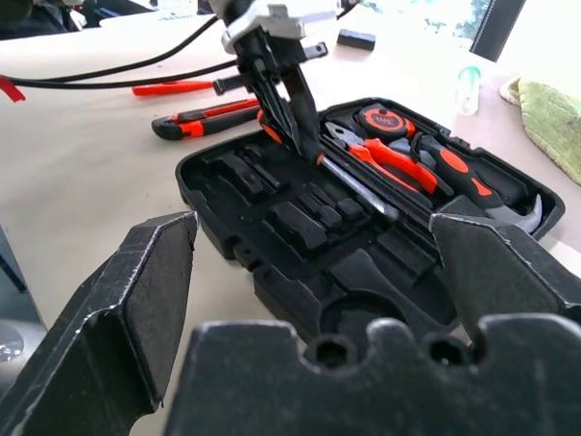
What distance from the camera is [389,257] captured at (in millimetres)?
280

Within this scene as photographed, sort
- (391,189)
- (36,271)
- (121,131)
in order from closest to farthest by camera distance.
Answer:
1. (36,271)
2. (391,189)
3. (121,131)

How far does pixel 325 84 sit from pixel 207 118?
0.631 feet

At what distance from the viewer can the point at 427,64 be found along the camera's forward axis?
59.8 cm

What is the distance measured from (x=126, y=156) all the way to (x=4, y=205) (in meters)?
0.105

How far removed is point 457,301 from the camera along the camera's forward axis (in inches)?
3.49

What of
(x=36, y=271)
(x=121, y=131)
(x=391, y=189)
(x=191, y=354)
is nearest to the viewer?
(x=191, y=354)

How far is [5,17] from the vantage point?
268 millimetres

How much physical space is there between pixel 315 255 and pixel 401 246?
0.221 feet

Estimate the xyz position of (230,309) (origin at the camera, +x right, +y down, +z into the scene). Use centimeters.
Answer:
(-3.8, 5.9, 24.4)

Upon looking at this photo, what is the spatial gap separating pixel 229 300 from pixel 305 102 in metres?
0.176

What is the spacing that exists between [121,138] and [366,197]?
247mm

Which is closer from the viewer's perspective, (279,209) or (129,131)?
(279,209)

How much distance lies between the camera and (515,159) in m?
0.423

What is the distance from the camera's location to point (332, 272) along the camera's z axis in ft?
0.838

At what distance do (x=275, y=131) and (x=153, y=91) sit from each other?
18.8cm

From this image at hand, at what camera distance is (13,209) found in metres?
0.293

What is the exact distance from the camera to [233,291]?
0.255 metres

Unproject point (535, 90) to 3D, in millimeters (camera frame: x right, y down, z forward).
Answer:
(314, -163, 479)

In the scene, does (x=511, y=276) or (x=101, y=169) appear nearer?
(x=511, y=276)

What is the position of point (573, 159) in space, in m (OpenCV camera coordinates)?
(0.311, -0.064, 0.410)

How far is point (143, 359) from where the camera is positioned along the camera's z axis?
0.062 m
